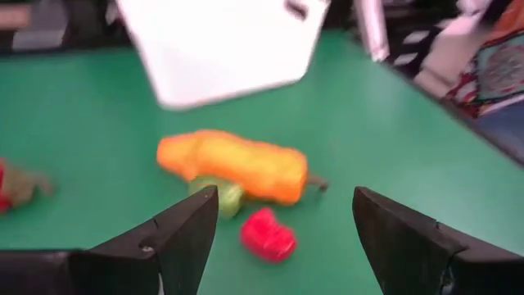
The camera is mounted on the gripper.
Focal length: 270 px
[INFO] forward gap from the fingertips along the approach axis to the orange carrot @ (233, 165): 7.6 cm
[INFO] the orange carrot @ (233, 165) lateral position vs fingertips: left by 3.2 cm
